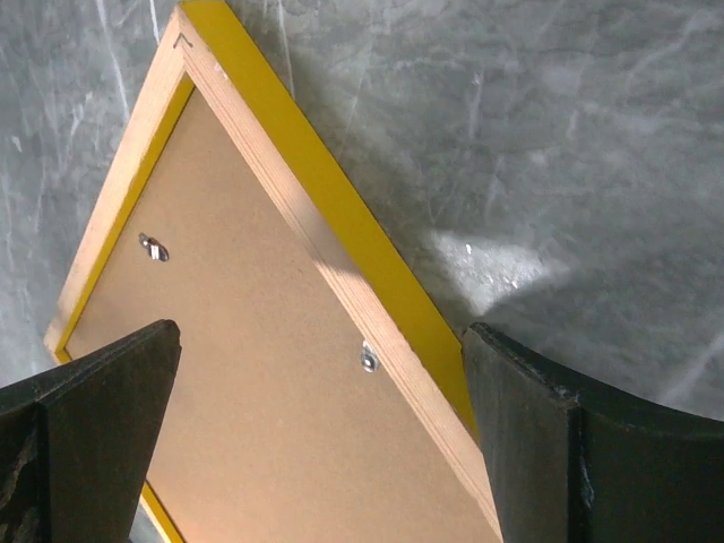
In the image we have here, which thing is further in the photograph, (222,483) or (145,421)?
(222,483)

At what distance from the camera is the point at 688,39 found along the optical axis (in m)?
0.100

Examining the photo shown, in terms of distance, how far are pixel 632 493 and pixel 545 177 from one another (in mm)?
81

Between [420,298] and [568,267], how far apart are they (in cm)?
4.6

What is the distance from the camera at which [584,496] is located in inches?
3.04

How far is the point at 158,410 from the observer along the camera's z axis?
13.1 centimetres

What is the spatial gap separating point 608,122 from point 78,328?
13.88 inches

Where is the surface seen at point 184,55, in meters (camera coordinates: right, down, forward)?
(-0.060, -0.072, 0.161)

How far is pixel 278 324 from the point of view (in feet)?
0.656

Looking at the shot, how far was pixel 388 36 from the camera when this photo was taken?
0.136 meters

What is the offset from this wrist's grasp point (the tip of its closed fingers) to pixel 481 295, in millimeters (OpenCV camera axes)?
(49, -11, 1)

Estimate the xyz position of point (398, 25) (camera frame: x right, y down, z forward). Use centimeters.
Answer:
(1.0, -6.7, 13.3)

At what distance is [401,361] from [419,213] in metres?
0.047

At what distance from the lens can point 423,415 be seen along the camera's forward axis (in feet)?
0.524

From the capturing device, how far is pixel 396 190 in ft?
0.503

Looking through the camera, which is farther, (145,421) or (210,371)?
(210,371)

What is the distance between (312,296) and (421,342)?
48 millimetres

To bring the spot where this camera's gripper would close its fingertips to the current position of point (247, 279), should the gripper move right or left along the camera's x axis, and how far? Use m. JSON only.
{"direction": "left", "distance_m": 0.035}

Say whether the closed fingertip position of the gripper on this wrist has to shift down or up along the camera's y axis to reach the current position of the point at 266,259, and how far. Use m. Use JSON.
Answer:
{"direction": "up", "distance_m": 0.023}

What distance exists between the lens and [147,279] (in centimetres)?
25.3

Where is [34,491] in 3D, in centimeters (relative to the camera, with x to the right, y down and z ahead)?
(-5.3, 3.6, 7.7)

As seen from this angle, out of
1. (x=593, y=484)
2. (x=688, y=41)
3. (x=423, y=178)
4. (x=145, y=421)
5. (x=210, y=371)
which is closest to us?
(x=593, y=484)

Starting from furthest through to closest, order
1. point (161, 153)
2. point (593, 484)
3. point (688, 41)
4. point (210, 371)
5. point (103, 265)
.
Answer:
point (103, 265), point (210, 371), point (161, 153), point (688, 41), point (593, 484)

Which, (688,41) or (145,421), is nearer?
(688,41)

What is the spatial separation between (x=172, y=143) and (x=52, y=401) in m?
0.138

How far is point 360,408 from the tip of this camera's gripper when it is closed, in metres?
0.055

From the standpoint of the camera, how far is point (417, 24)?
0.427ft
